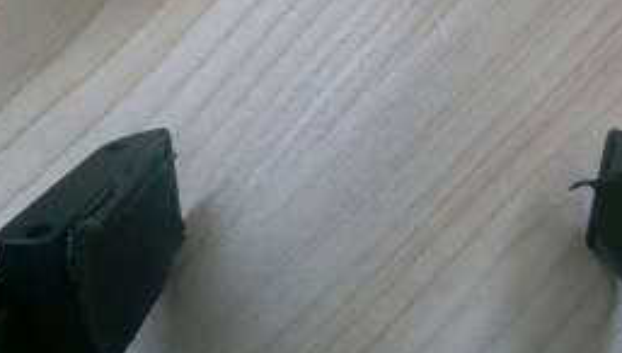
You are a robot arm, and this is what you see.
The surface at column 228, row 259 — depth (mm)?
100mm

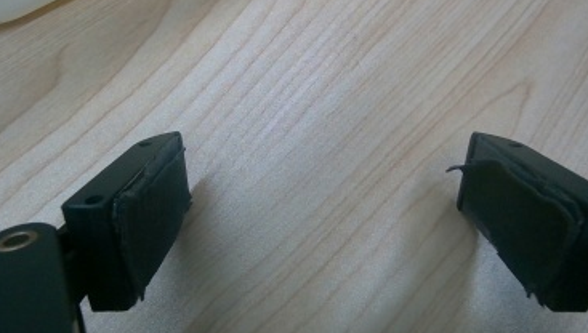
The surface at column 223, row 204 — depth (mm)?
100mm

